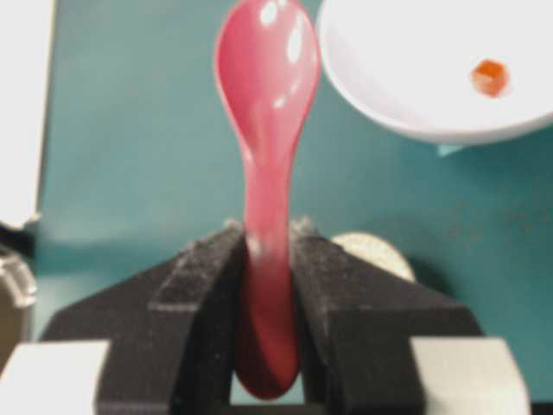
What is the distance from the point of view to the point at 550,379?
0.252 m

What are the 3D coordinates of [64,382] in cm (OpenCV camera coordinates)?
(-2.7, 2.2, 7.3)

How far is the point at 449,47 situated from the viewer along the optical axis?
343mm

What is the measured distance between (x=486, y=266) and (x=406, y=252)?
0.136ft

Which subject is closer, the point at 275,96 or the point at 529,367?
the point at 275,96

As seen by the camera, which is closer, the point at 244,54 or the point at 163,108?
the point at 244,54

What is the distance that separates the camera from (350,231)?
1.063ft

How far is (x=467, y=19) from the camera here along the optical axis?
34.4 centimetres

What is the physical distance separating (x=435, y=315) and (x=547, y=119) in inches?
7.41

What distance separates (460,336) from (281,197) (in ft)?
0.280

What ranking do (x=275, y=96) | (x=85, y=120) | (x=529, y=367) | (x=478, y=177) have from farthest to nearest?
1. (x=85, y=120)
2. (x=478, y=177)
3. (x=529, y=367)
4. (x=275, y=96)

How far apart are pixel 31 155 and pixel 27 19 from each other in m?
0.198

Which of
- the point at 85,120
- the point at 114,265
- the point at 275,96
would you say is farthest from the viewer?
the point at 85,120

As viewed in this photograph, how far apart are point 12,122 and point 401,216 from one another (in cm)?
36.6

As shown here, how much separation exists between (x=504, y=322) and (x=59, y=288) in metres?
0.284

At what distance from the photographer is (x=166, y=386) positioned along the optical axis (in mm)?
71

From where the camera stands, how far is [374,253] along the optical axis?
11.08 inches

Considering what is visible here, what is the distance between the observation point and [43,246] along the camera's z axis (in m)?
0.411

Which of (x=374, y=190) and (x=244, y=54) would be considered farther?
(x=374, y=190)

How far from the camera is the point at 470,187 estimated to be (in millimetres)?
309

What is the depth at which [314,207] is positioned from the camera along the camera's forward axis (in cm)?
34.0

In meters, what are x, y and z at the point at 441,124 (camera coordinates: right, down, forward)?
(0.095, -0.051, 0.317)

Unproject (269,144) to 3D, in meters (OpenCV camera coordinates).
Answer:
(-0.001, -0.021, 0.165)
